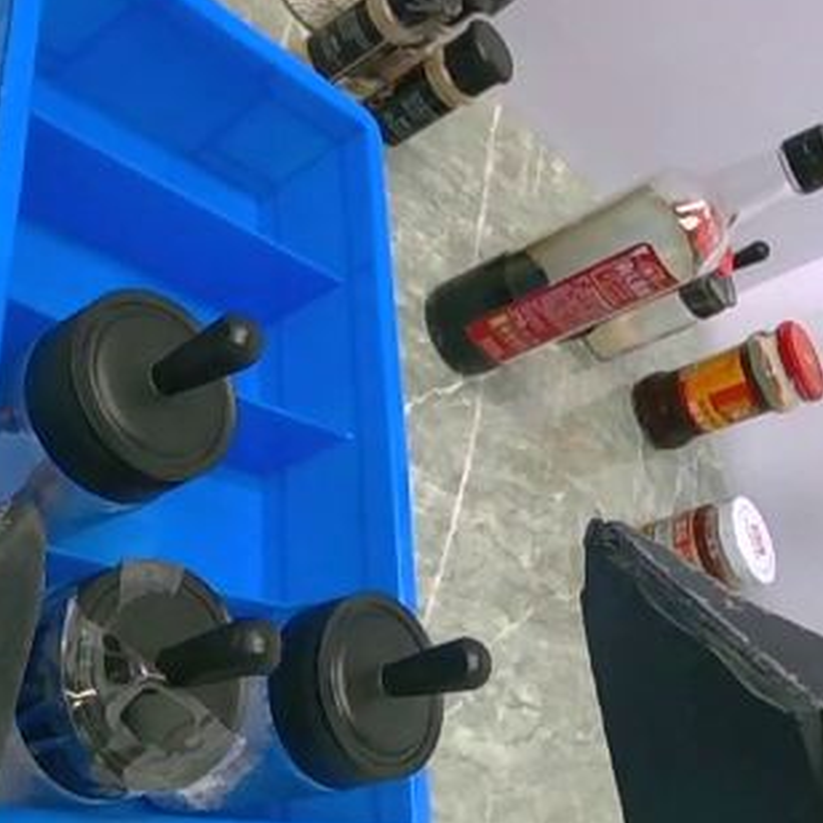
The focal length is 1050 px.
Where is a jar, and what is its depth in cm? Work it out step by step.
Position in the image: (773, 372)
Endpoints: (638, 425), (815, 355)
Size in the image = √((815 − 638)² + (425 − 355)²) = 190 px
Actual size ≈ 14.6 cm
Distance from the camera = focal length × actual size / size in the image = 1050 × 14.6 / 190 = 80.7 cm
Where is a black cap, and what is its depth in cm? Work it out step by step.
Position in the image: (359, 688)
Endpoints: (319, 782), (408, 609)
Size in the image = √((408 − 319)² + (782 − 609)²) = 195 px
Actual size ≈ 6.4 cm
Distance from the camera = focal length × actual size / size in the image = 1050 × 6.4 / 195 = 34.5 cm
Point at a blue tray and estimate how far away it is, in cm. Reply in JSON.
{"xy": [84, 185], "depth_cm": 43.0}
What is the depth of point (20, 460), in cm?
31.5
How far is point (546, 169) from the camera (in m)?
0.89
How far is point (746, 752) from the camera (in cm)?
8.8
